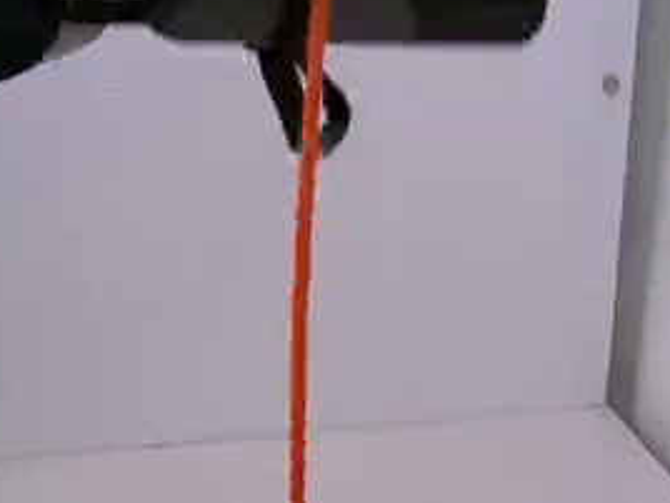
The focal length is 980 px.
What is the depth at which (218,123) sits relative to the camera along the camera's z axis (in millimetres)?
828

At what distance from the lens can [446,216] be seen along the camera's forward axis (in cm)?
88.3

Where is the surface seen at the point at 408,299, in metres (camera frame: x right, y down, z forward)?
(0.065, 0.044, 0.899)

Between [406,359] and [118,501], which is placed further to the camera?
[406,359]

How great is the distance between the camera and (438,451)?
880 mm

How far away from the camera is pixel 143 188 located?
2.730 ft

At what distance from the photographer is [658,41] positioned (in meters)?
0.88

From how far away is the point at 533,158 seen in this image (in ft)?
2.90

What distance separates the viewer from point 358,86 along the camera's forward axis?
0.84 metres

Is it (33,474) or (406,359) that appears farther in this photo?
(406,359)

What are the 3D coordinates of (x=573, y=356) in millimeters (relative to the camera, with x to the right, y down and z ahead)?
(224, 101, 944)

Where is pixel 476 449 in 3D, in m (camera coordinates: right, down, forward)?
(0.126, 0.179, 0.885)

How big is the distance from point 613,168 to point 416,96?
0.630ft

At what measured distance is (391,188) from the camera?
0.87 metres

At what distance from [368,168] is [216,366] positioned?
0.22m

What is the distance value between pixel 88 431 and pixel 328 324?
24.4 cm

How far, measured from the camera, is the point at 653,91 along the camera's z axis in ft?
2.91

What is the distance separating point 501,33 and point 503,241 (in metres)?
0.72

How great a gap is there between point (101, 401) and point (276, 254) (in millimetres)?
211

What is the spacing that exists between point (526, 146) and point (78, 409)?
46.1cm
